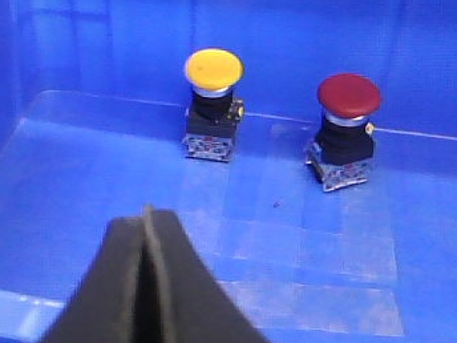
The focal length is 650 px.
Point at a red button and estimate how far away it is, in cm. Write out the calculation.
Pixel: (350, 96)
Edges: (318, 95), (380, 95)
Size in the image = 380 - 318 = 62 px
Real size ~ 3.7 cm
Depth = focal length * real size / size in the image = 650 * 3.7 / 62 = 38.8 cm
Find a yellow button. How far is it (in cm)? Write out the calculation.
Pixel: (213, 69)
Edges: (185, 69), (242, 69)
Size in the image = 242 - 185 = 57 px
Real size ~ 3.7 cm
Depth = focal length * real size / size in the image = 650 * 3.7 / 57 = 42.2 cm
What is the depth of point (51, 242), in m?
0.408
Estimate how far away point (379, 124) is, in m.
0.474
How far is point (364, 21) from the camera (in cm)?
42.9
